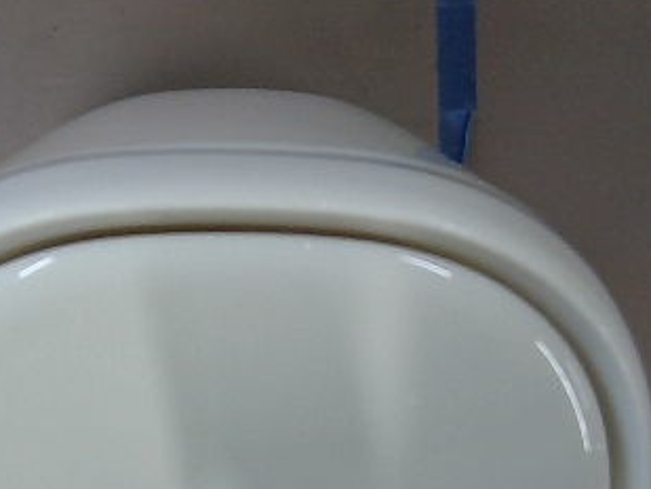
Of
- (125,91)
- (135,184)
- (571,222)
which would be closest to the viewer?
(135,184)

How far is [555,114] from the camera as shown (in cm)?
26.5

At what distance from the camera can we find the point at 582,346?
0.139m

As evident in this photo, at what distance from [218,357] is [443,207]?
37 mm

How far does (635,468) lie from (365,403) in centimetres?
4.2

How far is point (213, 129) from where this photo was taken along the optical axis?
0.158m

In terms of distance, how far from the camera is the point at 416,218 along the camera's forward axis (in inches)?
5.19

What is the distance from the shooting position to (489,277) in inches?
5.35

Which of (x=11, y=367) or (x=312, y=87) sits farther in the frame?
(x=312, y=87)

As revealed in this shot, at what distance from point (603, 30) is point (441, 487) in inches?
6.21

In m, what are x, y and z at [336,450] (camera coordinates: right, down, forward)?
(0.002, 0.030, 0.140)

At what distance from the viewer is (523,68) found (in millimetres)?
261

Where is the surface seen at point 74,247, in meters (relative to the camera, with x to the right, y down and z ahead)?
(-0.033, 0.000, 0.128)

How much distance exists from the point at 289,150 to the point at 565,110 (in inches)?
5.77

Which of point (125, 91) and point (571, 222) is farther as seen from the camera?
point (571, 222)

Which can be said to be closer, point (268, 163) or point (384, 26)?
point (268, 163)

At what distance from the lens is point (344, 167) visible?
0.442 feet

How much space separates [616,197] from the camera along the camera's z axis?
0.273 m

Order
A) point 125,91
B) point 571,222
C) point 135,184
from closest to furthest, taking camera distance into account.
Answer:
point 135,184 < point 125,91 < point 571,222

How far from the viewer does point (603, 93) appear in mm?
265

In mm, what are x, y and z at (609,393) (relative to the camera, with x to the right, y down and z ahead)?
(40, 21, 141)

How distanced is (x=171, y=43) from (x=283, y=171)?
0.130 meters

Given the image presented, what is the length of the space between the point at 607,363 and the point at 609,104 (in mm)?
142
